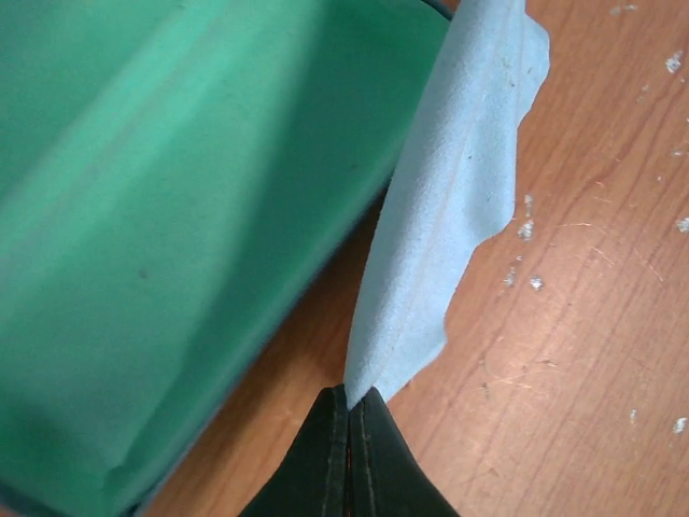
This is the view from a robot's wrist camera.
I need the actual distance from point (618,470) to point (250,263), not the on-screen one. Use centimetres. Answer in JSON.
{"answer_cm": 13.6}
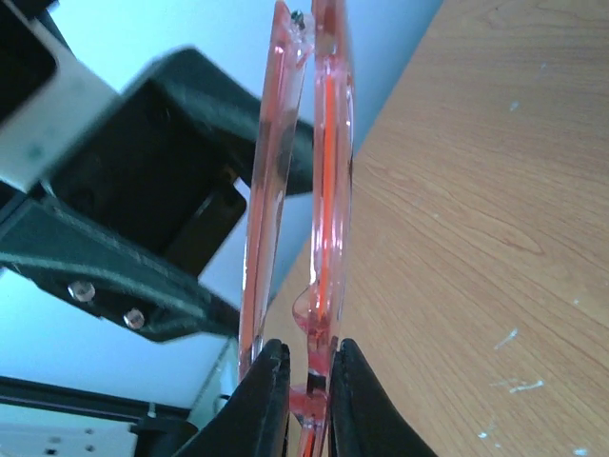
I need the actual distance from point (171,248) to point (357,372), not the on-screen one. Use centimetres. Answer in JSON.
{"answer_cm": 10.4}
